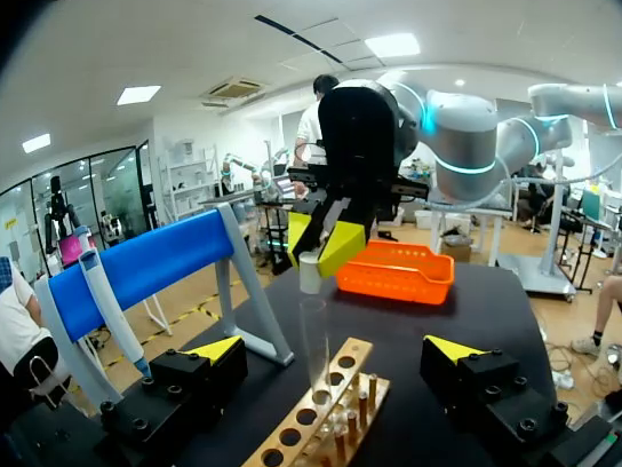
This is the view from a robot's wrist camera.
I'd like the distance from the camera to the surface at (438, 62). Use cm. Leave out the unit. 259
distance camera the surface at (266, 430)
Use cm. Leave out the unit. 25
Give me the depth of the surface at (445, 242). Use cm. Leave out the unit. 204
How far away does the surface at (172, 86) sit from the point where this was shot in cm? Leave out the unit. 267
